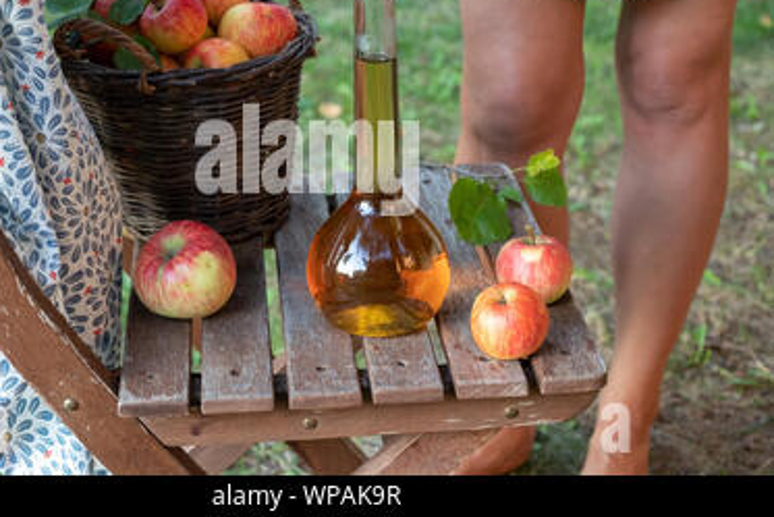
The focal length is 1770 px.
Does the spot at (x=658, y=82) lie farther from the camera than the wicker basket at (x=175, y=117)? yes
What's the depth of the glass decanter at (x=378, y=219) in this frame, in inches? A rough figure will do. Maybe 52 in.
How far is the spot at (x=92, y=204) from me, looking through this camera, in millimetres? The spot at (x=92, y=204) sits about 1343 mm away.
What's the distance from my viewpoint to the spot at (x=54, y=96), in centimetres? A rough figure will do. I'd say 129 cm.
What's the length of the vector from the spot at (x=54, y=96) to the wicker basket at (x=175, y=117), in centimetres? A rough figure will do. Around 12 cm.
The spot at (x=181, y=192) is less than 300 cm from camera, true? yes
